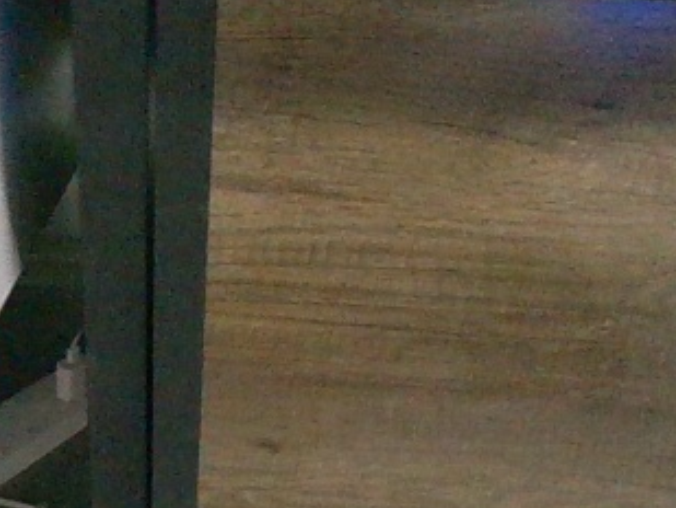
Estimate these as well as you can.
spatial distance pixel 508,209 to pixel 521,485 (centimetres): 19.0
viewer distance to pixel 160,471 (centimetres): 55.0
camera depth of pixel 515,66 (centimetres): 44.5
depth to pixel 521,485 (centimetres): 55.9
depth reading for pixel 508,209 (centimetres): 47.4
